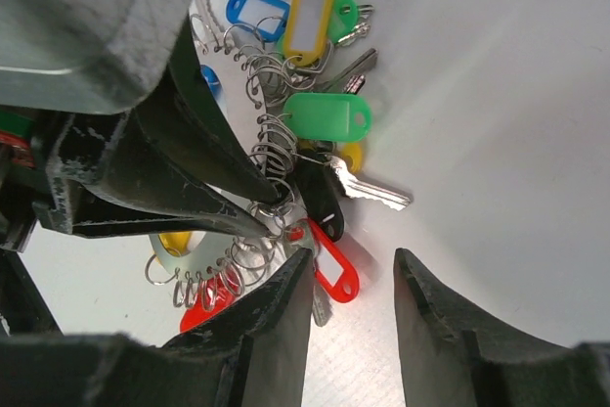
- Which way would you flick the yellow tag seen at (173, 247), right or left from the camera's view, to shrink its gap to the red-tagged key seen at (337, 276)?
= right
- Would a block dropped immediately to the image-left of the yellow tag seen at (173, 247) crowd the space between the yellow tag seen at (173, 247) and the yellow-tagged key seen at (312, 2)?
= no
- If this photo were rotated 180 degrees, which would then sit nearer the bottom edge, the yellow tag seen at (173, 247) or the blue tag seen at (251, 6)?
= the blue tag
